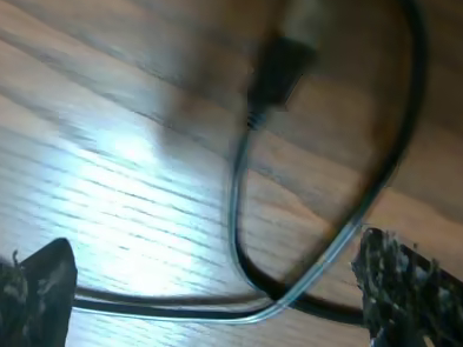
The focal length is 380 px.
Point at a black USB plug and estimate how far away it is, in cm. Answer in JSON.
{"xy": [289, 51], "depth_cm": 12.0}
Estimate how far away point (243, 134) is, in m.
0.129
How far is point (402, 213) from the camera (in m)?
0.131
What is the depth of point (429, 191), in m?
0.128
